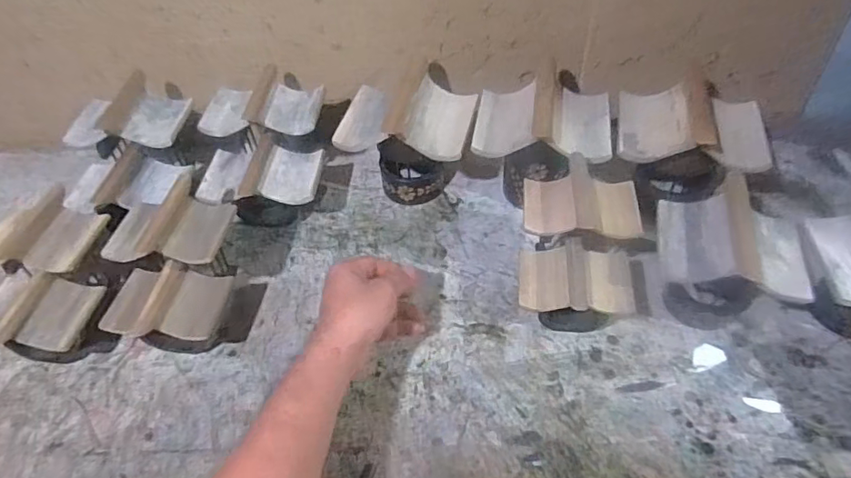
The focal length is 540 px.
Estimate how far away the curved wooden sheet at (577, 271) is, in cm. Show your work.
Edge pixels: (518, 273), (631, 276)
Actual span ≈ 11.0 cm
Apparent span = √((631 − 518)² + (276 − 273)²) = 113 px
Depth = focal length × actual span ÷ apparent span = 540 × 11.0 ÷ 113 = 52.6 cm
